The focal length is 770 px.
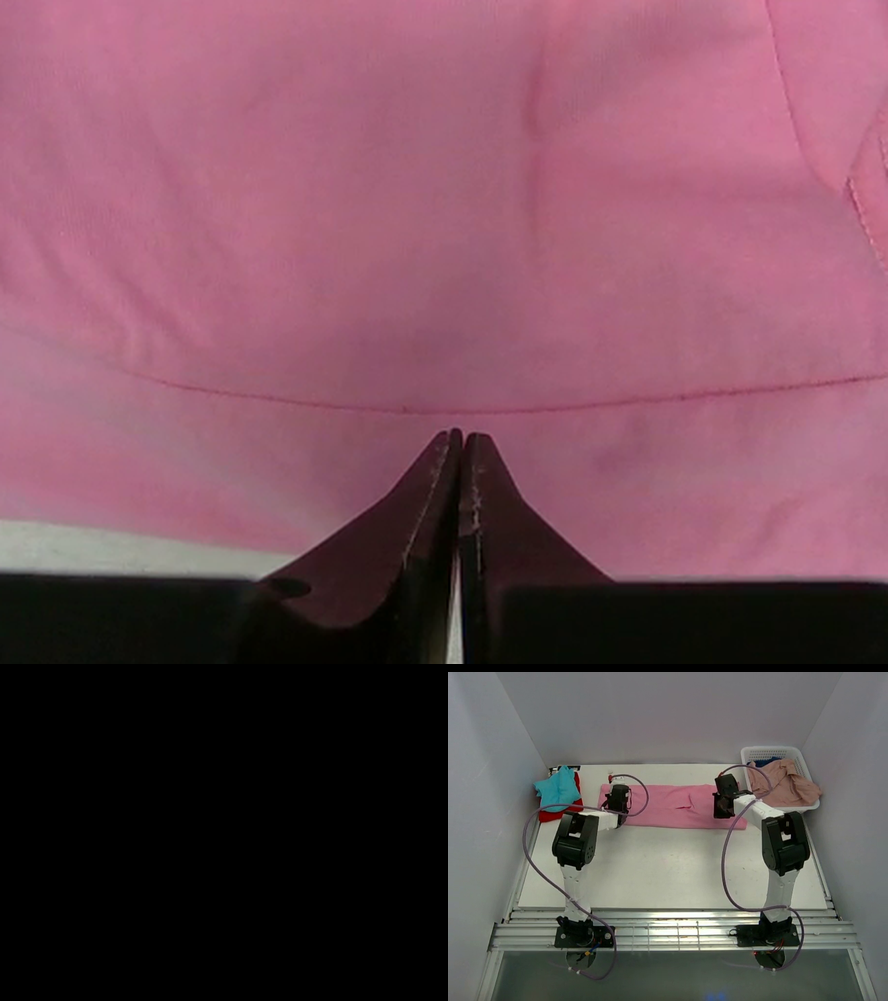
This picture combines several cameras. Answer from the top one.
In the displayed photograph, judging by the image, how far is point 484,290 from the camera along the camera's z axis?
0.570 ft

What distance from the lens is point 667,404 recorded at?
173 mm

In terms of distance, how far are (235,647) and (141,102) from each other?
0.165 metres

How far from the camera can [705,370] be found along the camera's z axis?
170 mm

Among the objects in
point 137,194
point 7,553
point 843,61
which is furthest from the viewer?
point 7,553

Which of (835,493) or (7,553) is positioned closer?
(835,493)

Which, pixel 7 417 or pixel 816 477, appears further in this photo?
pixel 7 417

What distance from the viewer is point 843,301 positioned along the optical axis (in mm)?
161

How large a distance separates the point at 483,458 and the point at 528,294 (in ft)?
0.182

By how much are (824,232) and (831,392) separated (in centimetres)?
3.6

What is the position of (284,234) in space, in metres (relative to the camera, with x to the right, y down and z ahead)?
(-0.036, -0.022, 0.177)

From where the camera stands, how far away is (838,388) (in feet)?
0.542

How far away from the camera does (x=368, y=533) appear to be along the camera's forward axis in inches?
3.72

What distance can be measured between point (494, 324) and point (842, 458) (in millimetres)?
86

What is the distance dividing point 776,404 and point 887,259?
1.55 inches

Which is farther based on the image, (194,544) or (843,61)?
(194,544)

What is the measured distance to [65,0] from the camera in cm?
17.0

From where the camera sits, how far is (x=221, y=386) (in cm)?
18.7

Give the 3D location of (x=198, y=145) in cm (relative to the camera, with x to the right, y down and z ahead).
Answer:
(-5.4, -4.2, 17.5)

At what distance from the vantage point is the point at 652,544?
18.1 centimetres

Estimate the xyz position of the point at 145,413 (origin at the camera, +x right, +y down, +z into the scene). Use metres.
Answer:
(-0.072, 0.020, 0.188)

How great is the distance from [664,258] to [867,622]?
141 millimetres

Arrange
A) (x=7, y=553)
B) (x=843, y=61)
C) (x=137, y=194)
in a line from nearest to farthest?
(x=843, y=61), (x=137, y=194), (x=7, y=553)
